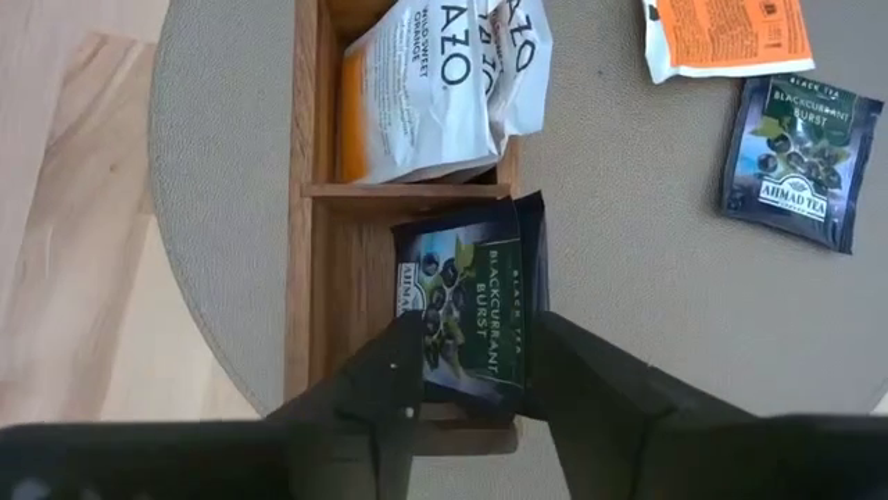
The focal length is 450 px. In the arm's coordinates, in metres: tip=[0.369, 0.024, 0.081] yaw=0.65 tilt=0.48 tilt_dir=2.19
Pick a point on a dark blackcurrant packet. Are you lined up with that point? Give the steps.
Dark blackcurrant packet: pixel (473, 306)
Where the gripper would land: (471, 324)
Error right in the picture ≈ 0.001 m
Error up in the picture ≈ 0.006 m
Picture right, in the arm's axes = (cos(yaw), sin(yaw)) = (cos(0.65), sin(0.65)) = (0.796, 0.605)
Picture up, in the arm's axes = (-sin(yaw), cos(yaw)) = (-0.605, 0.796)
Move = error right × picture right + error up × picture up = 0.001 × (0.796, 0.605) + 0.006 × (-0.605, 0.796) = (-0.003, 0.005) m
Goal = tip + move = (0.369, 0.024) + (-0.003, 0.005) = (0.366, 0.029) m
Length of the move = √((-0.003)² + 0.005²) = 0.006 m
Lined up (within 0.02 m)? 0.006 < 0.02, so yes
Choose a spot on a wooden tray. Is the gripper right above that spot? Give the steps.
Wooden tray: pixel (301, 238)
Where the gripper would land: (471, 324)
Error right in the picture ≈ -0.057 m
Error up in the picture ≈ 0.028 m
Picture right, in the arm's axes = (cos(yaw), sin(yaw)) = (cos(0.65), sin(0.65)) = (0.796, 0.605)
Picture up, in the arm's axes = (-sin(yaw), cos(yaw)) = (-0.605, 0.796)
Move = error right × picture right + error up × picture up = -0.057 × (0.796, 0.605) + 0.028 × (-0.605, 0.796) = (-0.062, -0.012) m
Goal = tip + move = (0.369, 0.024) + (-0.062, -0.012) = (0.307, 0.012) m
Length of the move = √((-0.062)² + (-0.012)²) = 0.063 m
Lined up (within 0.02 m)? 0.063 ≥ 0.02, so no
